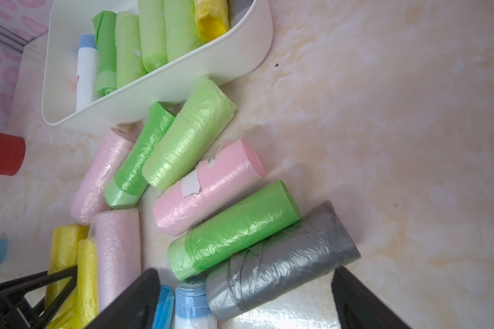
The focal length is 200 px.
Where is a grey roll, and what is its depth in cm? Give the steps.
Pixel: (283, 258)
Opposite edges: (209, 306), (345, 228)
Apparent size = √((345 − 209)² + (306 − 228)²) = 157 px
True size ≈ 14.3 cm
Distance from the camera = focal length × true size ÷ apparent size = 200 × 14.3 ÷ 157 = 18.2 cm
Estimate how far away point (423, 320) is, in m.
0.162
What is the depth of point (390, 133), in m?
0.191
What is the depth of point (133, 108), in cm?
27.2
